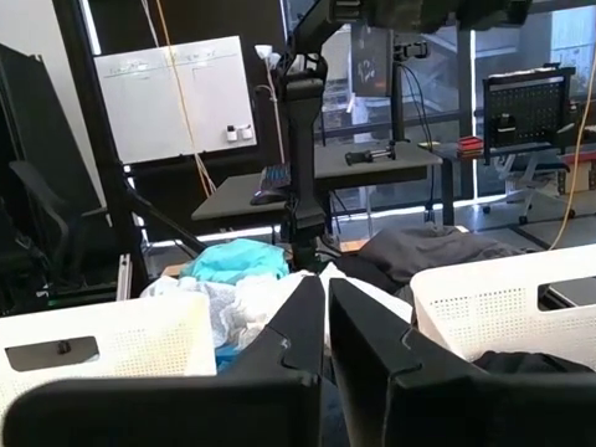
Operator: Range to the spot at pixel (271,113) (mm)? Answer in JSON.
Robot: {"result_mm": 3405}
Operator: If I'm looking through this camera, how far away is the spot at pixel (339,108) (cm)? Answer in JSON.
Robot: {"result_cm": 342.8}
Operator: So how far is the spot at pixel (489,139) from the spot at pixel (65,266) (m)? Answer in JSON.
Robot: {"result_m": 2.437}
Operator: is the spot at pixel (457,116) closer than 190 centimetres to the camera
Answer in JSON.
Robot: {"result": false}
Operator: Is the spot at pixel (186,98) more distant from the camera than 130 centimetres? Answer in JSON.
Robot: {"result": true}
